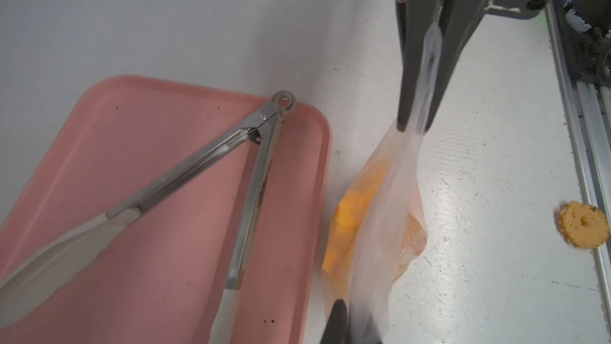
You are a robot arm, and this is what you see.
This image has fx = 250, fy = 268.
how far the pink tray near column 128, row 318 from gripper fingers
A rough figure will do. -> About 0.18 meters straight-line.
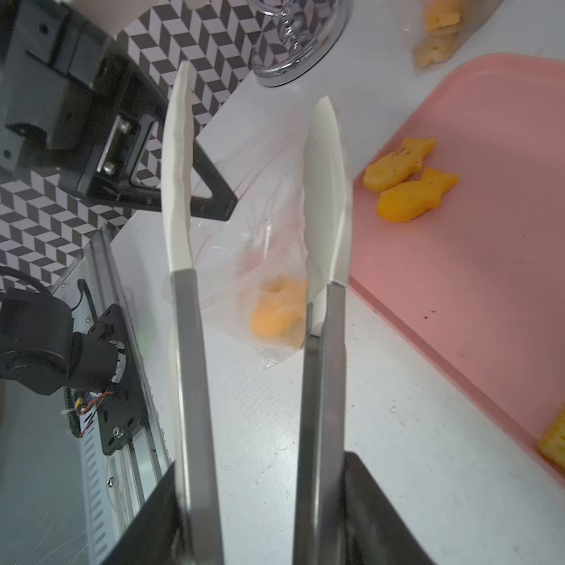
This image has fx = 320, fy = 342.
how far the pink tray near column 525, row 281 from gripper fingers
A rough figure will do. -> About 0.22 meters straight-line.
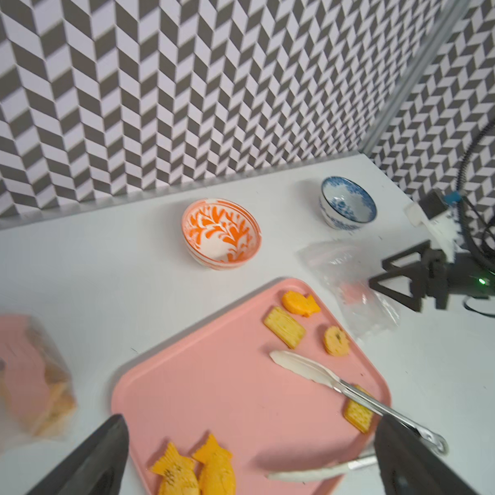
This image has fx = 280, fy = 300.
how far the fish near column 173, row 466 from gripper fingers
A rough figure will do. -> About 0.23 meters straight-line.
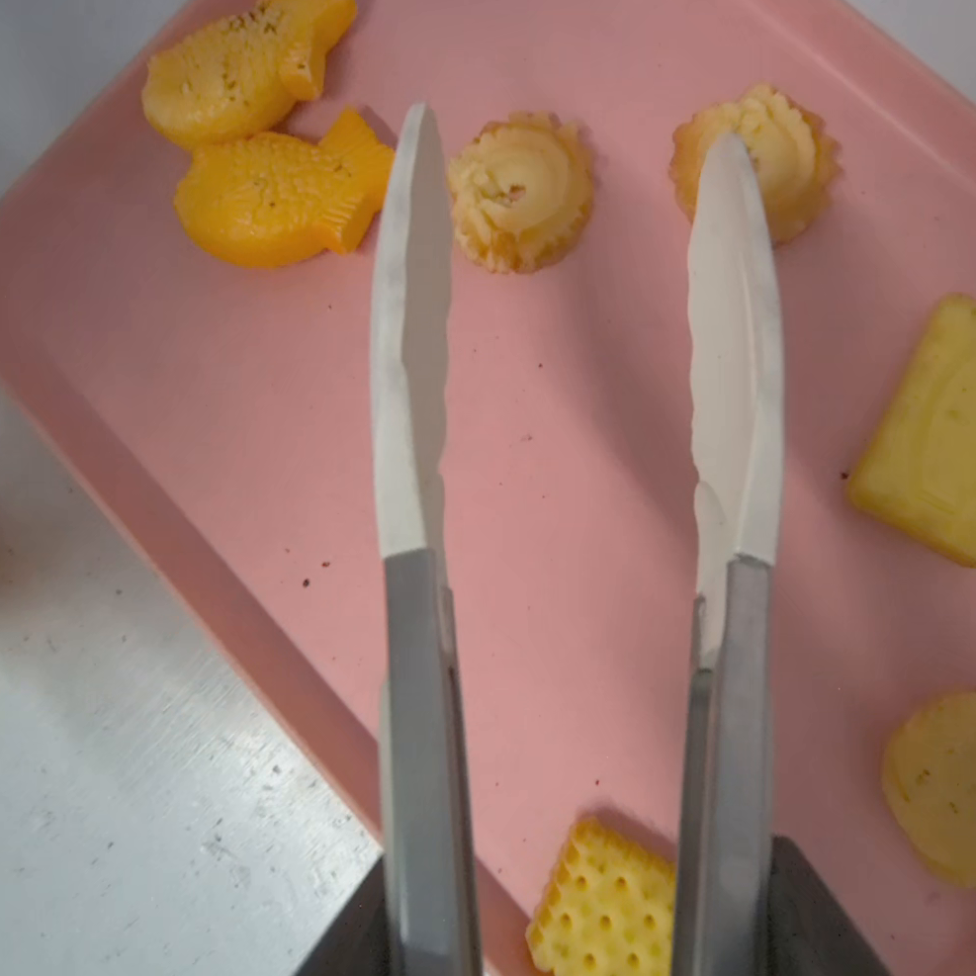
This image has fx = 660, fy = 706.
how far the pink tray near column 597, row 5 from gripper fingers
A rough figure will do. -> About 0.21 meters straight-line.
